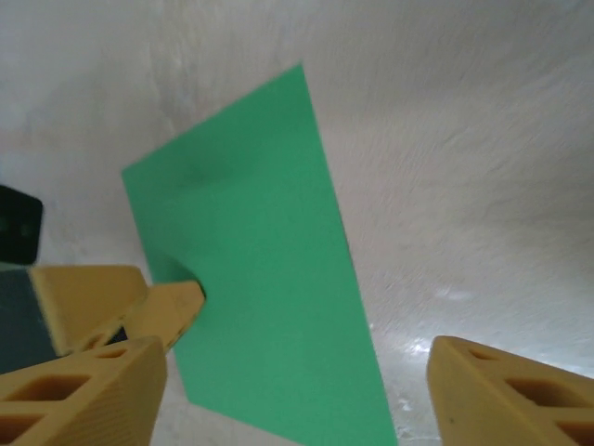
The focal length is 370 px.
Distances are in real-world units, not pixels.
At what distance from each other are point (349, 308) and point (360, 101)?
9.0 cm

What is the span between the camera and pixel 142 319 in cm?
24.1

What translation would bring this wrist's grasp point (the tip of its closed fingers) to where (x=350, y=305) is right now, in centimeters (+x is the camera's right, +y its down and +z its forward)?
(2.5, 0.5, 7.3)

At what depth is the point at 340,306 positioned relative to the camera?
171mm

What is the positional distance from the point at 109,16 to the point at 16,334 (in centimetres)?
21.8

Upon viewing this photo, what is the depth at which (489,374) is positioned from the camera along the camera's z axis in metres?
0.07

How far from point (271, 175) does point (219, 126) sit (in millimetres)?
45

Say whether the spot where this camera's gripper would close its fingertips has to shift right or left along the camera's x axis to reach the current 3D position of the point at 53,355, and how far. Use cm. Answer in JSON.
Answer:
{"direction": "left", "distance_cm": 8.6}

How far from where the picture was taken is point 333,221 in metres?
0.16

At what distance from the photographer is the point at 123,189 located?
292mm

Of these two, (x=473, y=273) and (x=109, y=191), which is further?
(x=109, y=191)

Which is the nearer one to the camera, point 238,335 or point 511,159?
point 511,159

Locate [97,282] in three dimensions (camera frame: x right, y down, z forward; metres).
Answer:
(-0.079, 0.025, 0.146)

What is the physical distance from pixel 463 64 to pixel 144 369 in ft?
0.41

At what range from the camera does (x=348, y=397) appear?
0.18m

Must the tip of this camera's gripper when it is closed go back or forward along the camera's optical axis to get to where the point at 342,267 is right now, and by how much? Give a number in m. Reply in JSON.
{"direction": "forward", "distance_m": 0.071}

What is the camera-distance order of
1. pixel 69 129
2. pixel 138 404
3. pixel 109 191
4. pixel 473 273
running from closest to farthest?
pixel 138 404, pixel 473 273, pixel 109 191, pixel 69 129

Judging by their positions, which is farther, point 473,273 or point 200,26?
point 200,26

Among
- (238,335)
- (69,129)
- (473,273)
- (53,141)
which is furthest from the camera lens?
(53,141)

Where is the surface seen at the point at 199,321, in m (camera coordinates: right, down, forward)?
(-0.068, 0.072, 0.261)

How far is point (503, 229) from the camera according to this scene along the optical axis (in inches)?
4.65

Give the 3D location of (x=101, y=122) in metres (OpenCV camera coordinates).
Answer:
(-0.155, -0.079, 0.292)

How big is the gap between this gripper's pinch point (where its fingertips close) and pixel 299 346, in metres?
0.11

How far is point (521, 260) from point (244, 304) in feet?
0.49

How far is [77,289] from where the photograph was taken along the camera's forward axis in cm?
13.9

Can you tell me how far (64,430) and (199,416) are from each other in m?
0.27

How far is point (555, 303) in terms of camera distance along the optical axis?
0.11 metres
